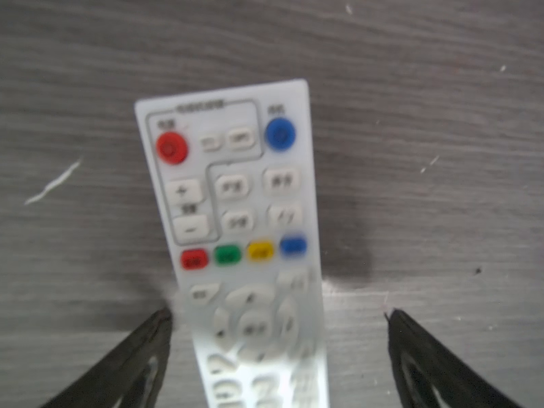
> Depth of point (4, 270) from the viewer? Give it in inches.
3.4 in.
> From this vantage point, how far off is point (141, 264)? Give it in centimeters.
9.1 cm.
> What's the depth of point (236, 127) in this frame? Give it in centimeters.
6.7 cm.
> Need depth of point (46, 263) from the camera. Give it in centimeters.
8.6 cm.
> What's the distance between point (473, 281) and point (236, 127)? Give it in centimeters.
13.5 cm.
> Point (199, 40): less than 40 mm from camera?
No.
